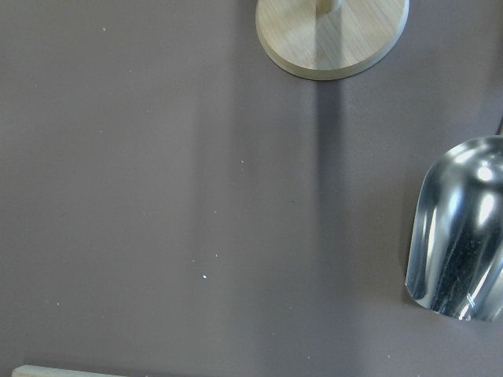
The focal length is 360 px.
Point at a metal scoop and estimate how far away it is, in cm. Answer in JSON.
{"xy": [454, 275], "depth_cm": 29.0}
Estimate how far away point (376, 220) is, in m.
0.328
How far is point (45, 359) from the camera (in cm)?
37.7
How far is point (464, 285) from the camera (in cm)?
28.7
